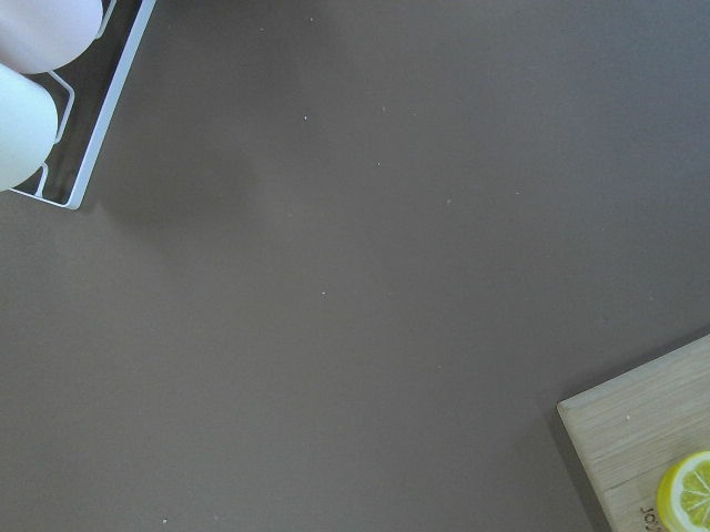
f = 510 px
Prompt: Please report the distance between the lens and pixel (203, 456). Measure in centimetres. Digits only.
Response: 38.6

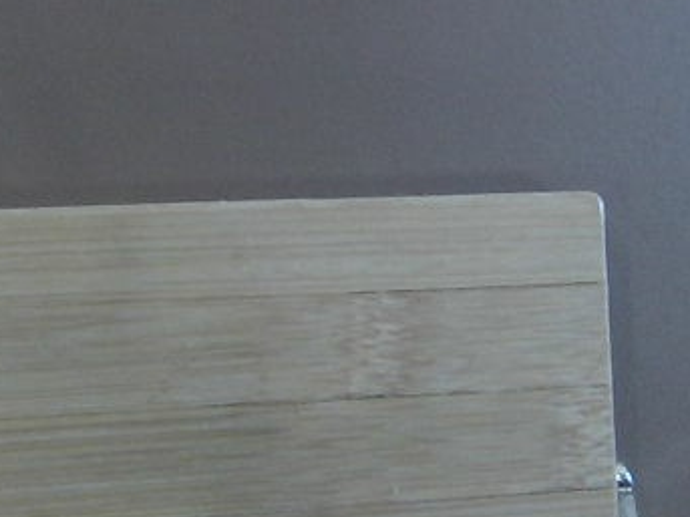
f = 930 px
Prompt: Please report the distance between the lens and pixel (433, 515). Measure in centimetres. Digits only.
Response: 20.4

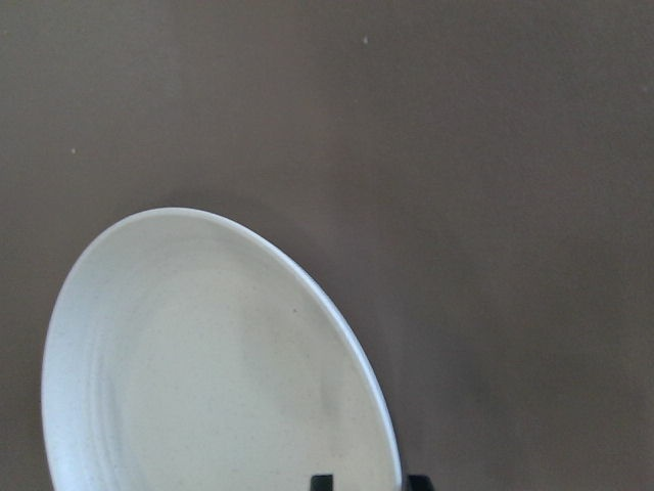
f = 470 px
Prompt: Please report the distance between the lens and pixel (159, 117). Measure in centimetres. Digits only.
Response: 21.8

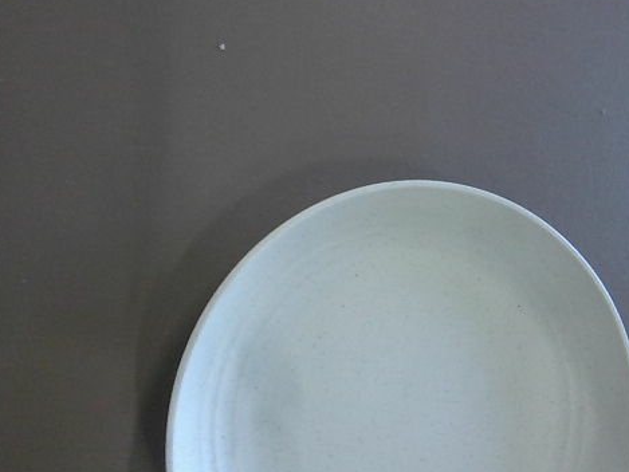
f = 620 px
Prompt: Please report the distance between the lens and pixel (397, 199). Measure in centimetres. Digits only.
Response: 25.9

